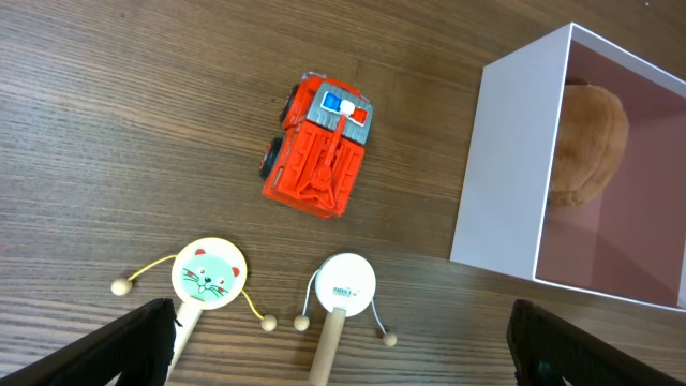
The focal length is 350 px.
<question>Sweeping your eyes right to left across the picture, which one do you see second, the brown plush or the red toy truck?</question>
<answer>The red toy truck</answer>
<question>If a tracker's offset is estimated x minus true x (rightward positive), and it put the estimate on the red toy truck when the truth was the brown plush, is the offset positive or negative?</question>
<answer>Negative</answer>
